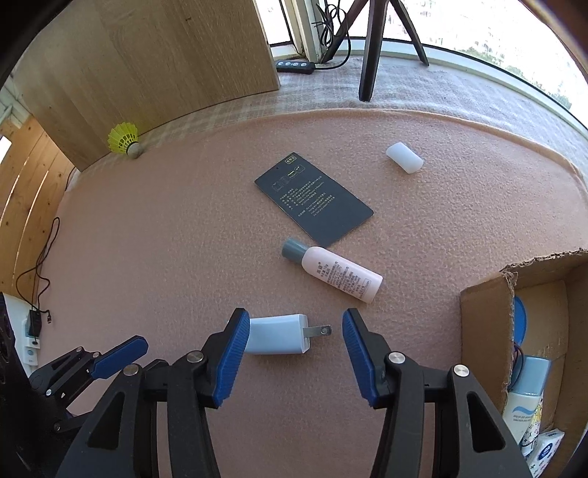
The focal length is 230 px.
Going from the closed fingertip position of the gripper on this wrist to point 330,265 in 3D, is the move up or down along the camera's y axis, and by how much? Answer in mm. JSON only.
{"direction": "up", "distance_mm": 30}

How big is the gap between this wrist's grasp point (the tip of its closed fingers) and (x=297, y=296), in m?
0.033

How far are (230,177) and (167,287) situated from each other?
0.123 meters

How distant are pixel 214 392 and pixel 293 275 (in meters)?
0.113

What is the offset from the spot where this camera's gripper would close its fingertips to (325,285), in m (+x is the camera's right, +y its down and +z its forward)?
(0.021, -0.014, 0.031)

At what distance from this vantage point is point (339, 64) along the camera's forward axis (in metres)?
0.248

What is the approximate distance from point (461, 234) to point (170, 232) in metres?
0.269

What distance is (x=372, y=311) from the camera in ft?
0.485

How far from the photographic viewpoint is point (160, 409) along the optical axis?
15.2 centimetres

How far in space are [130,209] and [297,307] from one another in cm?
25.1

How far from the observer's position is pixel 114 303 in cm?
19.9

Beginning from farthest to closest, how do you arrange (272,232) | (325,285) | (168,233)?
(168,233)
(272,232)
(325,285)

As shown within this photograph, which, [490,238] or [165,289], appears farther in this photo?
[165,289]

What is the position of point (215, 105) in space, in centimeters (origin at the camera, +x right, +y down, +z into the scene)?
(-11.8, -22.3, 27.0)

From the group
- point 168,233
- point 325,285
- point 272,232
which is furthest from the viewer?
point 168,233

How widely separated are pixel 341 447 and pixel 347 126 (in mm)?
286

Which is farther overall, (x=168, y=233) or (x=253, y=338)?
(x=168, y=233)

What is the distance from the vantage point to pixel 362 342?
8.6 centimetres

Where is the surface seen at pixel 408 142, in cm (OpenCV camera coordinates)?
(11.1, -11.1, 18.2)

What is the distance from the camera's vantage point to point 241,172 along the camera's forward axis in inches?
8.19

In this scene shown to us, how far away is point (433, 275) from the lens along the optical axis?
14.5cm

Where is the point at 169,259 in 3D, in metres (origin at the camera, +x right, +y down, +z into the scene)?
(-0.121, 0.004, 0.196)

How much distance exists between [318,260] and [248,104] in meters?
0.243

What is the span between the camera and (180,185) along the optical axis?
0.735 feet

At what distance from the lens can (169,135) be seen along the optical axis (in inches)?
10.73

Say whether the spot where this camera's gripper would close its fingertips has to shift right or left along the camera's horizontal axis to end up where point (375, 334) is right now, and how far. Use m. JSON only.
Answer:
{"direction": "right", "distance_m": 0.034}

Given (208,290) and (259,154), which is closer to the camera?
(208,290)
